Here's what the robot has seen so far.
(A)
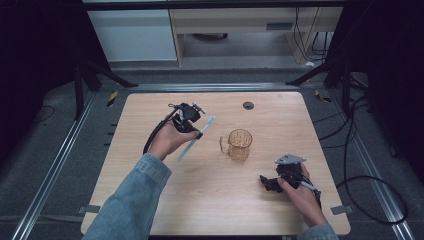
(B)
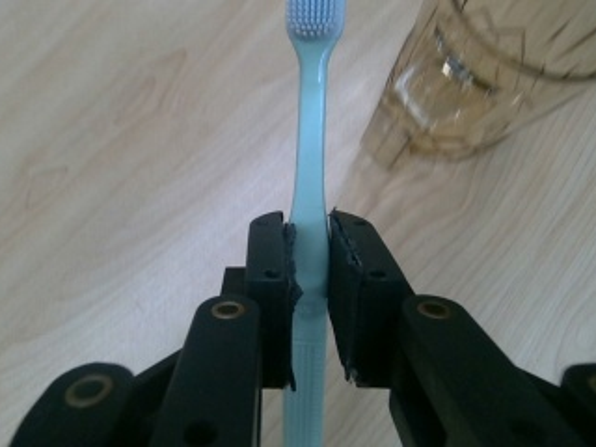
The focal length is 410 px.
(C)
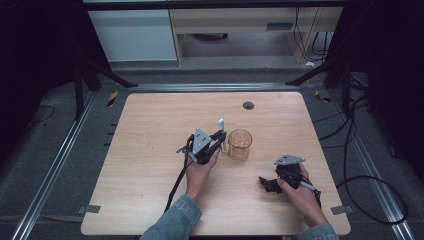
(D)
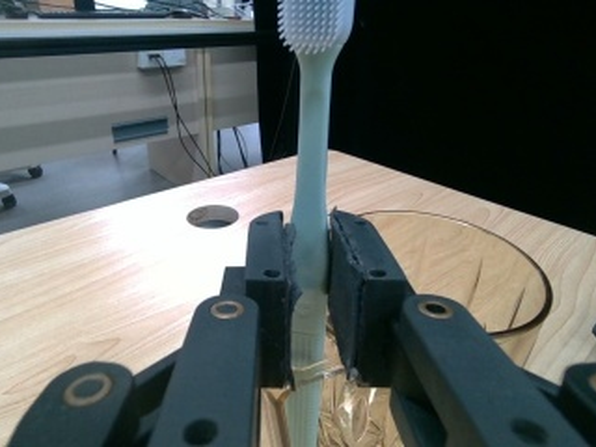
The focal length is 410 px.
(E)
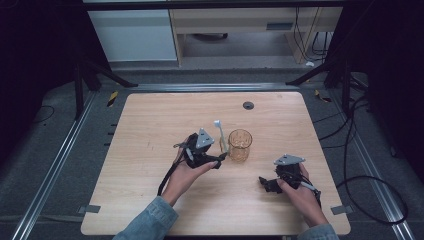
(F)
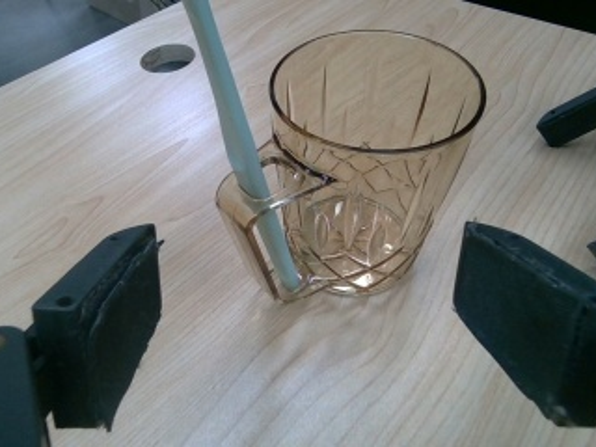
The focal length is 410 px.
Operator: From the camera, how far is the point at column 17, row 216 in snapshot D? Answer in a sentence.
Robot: The point at column 17, row 216 in snapshot D sits about 152.8 cm away.
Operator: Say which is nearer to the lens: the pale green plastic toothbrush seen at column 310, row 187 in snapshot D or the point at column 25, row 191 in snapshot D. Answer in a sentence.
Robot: The pale green plastic toothbrush seen at column 310, row 187 in snapshot D is closer to the camera.
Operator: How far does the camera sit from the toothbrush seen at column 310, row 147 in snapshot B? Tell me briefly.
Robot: Estimated at 10.1 cm.
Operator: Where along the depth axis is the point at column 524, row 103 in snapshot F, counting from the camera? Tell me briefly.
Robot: That's 30.5 cm.
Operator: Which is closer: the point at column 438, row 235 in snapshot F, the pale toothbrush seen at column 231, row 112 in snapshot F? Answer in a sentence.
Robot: The pale toothbrush seen at column 231, row 112 in snapshot F sits closer.
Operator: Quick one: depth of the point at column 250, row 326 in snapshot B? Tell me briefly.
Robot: 6.7 cm.
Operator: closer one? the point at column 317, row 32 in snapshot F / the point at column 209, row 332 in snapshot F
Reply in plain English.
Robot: Should be the point at column 209, row 332 in snapshot F.
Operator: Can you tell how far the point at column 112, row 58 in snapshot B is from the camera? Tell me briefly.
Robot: Approximately 23.8 cm.
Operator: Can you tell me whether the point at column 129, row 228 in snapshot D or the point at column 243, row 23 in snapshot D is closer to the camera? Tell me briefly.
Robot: The point at column 129, row 228 in snapshot D.
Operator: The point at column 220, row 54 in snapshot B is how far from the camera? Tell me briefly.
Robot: It's roughly 24.3 cm from the lens.
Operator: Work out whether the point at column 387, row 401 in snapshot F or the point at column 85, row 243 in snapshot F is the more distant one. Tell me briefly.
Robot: the point at column 85, row 243 in snapshot F
